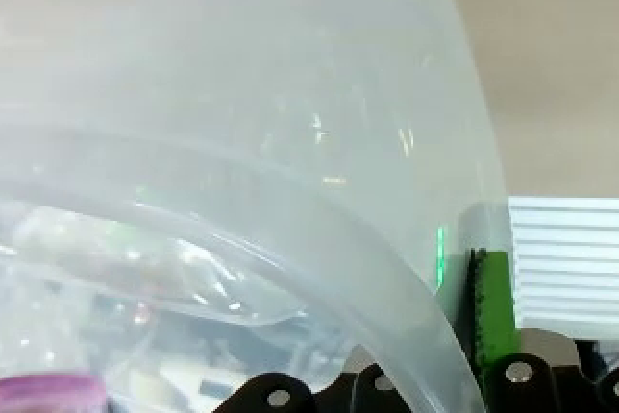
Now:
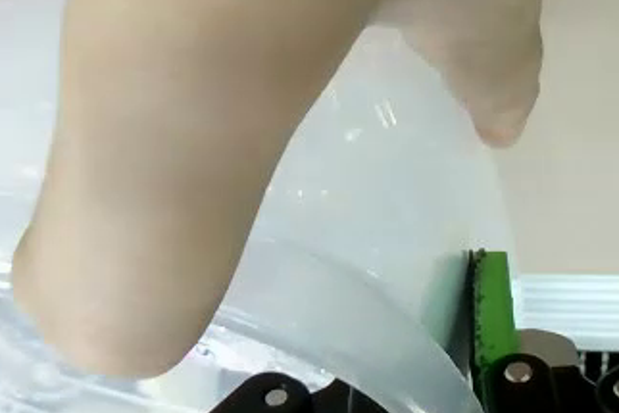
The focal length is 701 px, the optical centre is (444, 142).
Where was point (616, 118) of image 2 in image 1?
out of view
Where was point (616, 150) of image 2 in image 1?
out of view
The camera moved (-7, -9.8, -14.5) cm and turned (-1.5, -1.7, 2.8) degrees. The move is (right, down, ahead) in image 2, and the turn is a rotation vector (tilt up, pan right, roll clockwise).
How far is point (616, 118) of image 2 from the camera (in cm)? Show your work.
Match in image 1: out of view, so can't triangulate
Depth ~ 44.1 cm
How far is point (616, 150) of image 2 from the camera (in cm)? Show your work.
Match in image 1: out of view, so can't triangulate
Depth ~ 46.5 cm
